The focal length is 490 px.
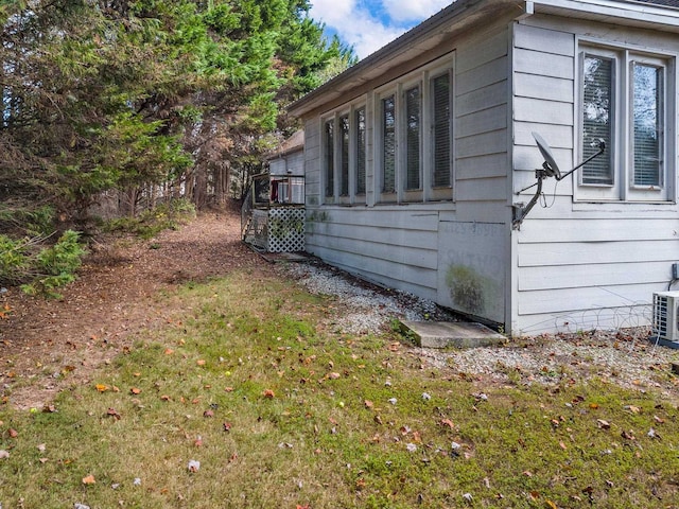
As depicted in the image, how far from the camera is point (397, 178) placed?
7203 mm

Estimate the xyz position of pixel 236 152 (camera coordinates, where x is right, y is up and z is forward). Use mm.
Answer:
(-4176, 4133, 19922)

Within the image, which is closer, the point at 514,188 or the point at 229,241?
the point at 514,188

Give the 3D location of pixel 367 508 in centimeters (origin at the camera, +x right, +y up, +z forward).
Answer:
(14, -129, 251)

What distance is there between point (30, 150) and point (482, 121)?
531 centimetres

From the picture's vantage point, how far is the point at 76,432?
3.18m

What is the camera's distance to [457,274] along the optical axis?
588cm

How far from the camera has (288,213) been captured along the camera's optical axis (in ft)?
35.7

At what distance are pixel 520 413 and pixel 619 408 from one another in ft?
2.41

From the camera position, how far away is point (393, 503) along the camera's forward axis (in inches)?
100

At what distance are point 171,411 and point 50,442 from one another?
747 mm

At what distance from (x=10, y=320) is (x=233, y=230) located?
10776 mm

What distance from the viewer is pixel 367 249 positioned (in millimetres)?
8141

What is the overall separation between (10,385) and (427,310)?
4397 millimetres

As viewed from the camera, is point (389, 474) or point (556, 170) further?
point (556, 170)

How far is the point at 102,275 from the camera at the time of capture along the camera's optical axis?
8.18 meters

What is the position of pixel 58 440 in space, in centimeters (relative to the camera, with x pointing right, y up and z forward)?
(-175, -116, 307)

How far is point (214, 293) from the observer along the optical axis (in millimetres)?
6996

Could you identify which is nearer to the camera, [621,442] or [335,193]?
[621,442]

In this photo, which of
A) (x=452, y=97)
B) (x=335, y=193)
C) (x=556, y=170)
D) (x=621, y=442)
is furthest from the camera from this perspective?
(x=335, y=193)

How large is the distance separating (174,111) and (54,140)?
7.80 metres

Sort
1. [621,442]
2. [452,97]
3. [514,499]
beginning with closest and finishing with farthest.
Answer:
[514,499] → [621,442] → [452,97]

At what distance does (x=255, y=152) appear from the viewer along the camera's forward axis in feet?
67.6
